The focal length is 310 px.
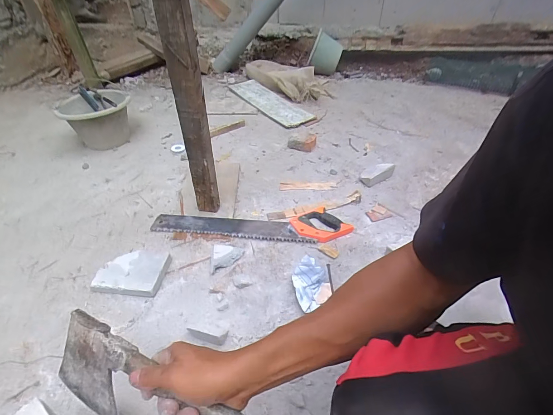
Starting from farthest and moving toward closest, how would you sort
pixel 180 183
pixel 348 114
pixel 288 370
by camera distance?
1. pixel 348 114
2. pixel 180 183
3. pixel 288 370

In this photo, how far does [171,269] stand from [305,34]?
1.789 metres

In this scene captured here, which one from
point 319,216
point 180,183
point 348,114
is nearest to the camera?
point 319,216

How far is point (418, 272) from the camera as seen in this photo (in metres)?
0.367

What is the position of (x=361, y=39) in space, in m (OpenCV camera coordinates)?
(0.488, -0.965, 1.798)

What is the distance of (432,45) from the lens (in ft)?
5.876

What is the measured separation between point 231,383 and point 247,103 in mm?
1330

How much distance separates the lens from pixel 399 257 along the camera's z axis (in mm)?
379

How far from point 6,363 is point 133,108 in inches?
44.70

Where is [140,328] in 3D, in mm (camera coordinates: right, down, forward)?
(-290, 259, 670)

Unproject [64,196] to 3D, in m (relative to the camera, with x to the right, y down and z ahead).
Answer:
(-0.681, -0.036, 1.010)

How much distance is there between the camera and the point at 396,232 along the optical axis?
0.876 meters

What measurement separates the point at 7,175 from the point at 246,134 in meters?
0.864

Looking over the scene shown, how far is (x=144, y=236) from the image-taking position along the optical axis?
0.869m

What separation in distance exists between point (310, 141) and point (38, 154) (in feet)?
3.374

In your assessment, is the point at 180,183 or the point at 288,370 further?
the point at 180,183

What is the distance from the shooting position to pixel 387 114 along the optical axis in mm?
1416

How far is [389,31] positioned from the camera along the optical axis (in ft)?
5.970

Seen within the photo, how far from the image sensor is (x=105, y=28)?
2.103 metres

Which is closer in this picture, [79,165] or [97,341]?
[97,341]

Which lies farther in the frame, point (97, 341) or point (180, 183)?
point (180, 183)

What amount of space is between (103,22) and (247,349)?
2.559m

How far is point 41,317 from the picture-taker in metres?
0.696
